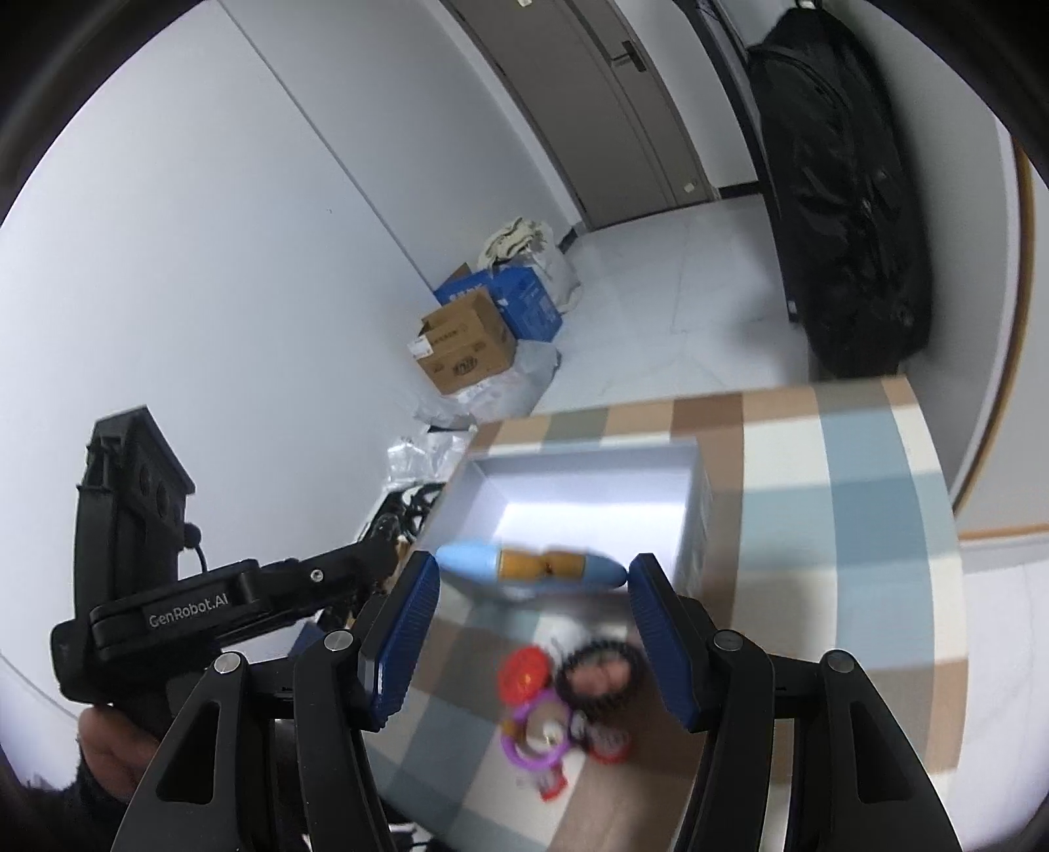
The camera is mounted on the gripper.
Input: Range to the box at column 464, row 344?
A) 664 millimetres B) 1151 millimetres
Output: B)
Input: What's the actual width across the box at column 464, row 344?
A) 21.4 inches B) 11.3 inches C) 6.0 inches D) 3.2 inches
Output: B)
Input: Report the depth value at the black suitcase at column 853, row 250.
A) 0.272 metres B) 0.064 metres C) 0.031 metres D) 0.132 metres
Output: A)
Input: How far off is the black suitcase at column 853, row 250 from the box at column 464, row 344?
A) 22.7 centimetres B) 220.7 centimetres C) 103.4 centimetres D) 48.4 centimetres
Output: C)
